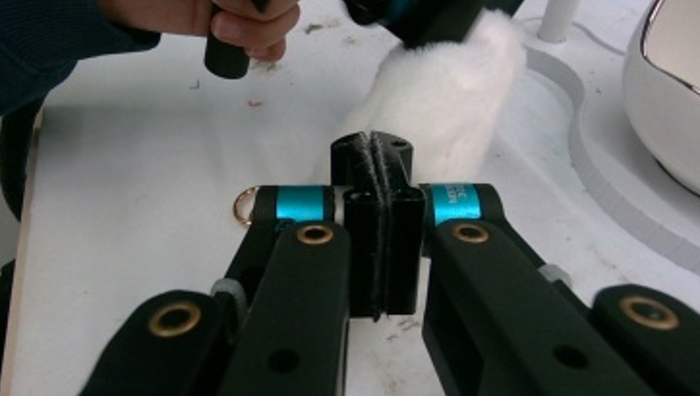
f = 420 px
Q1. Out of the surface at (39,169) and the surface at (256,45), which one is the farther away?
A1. The surface at (39,169) is farther.

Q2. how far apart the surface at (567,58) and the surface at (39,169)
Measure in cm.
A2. It's about 35.9 cm.

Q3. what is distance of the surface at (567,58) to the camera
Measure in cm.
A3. Around 29.3 cm.

